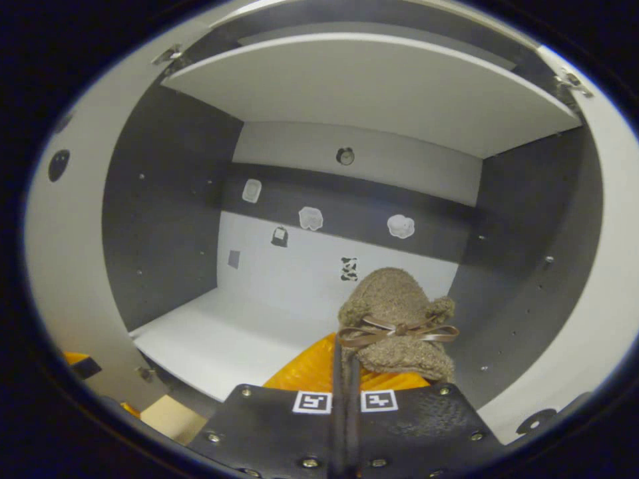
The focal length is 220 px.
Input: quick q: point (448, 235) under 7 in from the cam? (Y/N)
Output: N
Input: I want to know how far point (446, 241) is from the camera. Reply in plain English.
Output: Measured from the camera, point (446, 241) is 33.0 cm away.
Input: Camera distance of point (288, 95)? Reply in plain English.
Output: The estimated depth of point (288, 95) from the camera is 25.2 cm.
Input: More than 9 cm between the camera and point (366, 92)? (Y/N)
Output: Y
